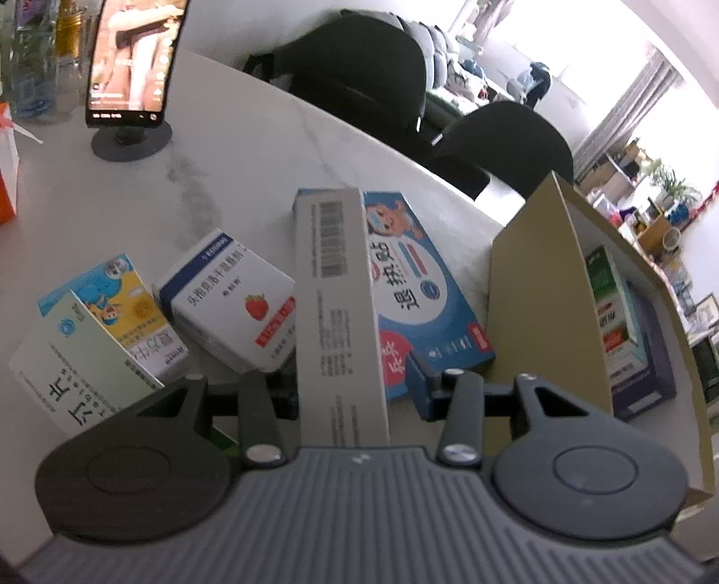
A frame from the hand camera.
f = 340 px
How much further away from here is pixel 494,19 than pixel 320,202?
Answer: My estimate is 287 centimetres.
How much further away from here is pixel 254,322 than pixel 321,400?
Answer: My estimate is 7 centimetres.
How much further away from here is pixel 237,134 than pixel 124,374?
Answer: My estimate is 20 centimetres.
From the viewpoint of this shot, is pixel 609,267 under 10 centimetres away?
Answer: no
What's the as-the-crow-flies distance from pixel 494,19 to pixel 320,202?
Answer: About 464 centimetres.
Now find how far pixel 254,322 is from pixel 237,134.
Answer: Looks like 24 centimetres.
